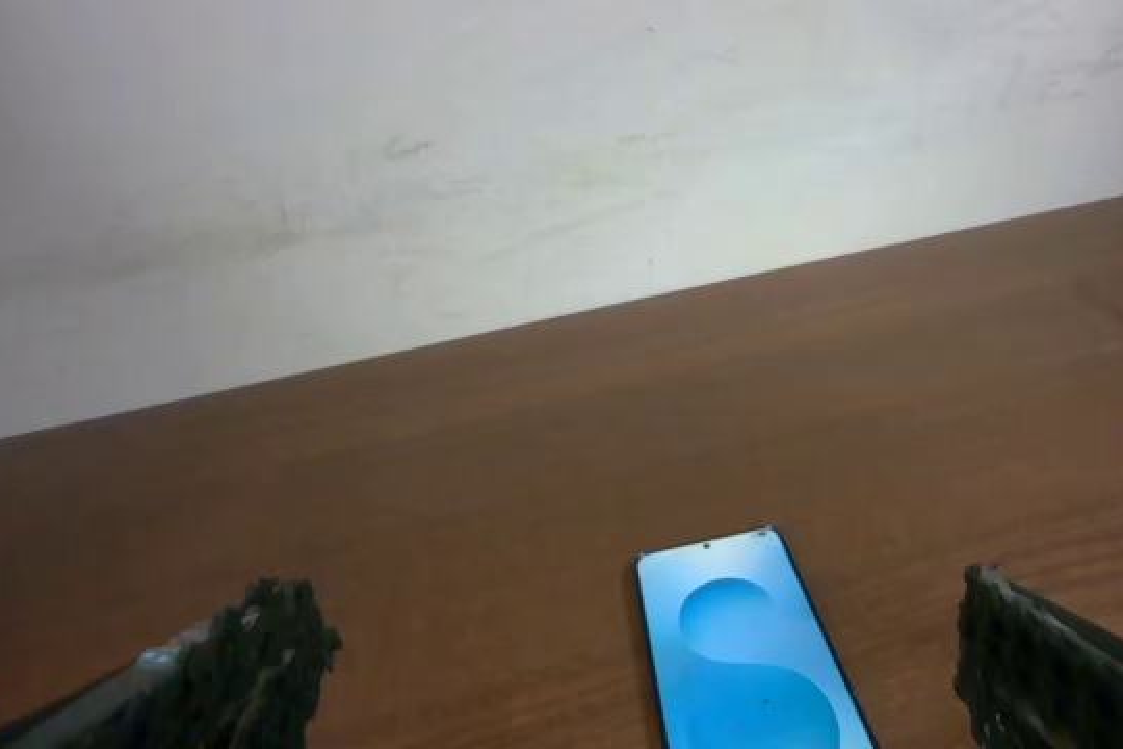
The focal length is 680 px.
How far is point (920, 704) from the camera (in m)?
0.258
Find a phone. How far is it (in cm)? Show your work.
Pixel: (753, 689)
Edges: (654, 666), (826, 636)
Size in pixels = √((826 − 654)² + (666 − 636)²) = 175 px
Physical size ≈ 7.3 cm
Distance = focal length × physical size ÷ size in pixels = 680 × 7.3 ÷ 175 = 28.4 cm
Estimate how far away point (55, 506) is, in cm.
46.7
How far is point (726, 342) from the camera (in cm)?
53.7
